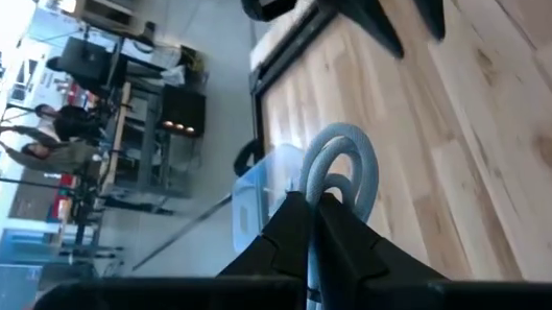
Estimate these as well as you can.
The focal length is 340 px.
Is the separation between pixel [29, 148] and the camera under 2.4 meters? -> nope
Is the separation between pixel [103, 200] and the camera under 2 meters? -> nope
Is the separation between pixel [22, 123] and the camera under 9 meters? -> yep
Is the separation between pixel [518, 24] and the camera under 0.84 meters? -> yep
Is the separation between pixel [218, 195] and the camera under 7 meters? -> yep
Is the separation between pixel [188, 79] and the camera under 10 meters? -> yep
